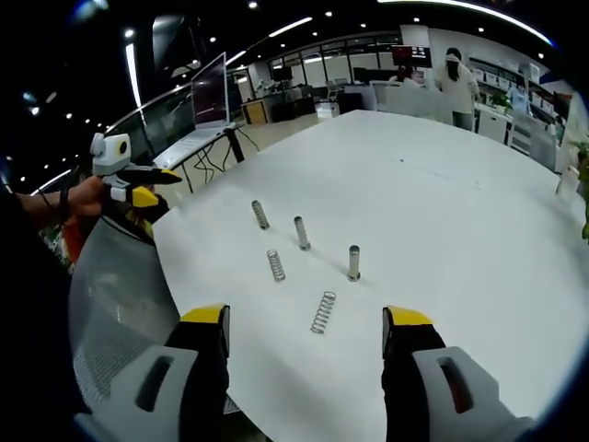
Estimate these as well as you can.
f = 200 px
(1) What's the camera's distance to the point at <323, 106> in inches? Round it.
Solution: about 181 inches
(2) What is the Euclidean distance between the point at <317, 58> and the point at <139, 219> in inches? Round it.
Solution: about 244 inches
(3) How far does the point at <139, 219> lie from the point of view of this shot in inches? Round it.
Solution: about 28 inches
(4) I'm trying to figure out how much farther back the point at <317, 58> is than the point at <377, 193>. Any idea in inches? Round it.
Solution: about 153 inches
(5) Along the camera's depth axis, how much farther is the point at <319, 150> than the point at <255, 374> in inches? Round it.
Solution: about 16 inches
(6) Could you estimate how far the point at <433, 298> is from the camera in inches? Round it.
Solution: about 8 inches
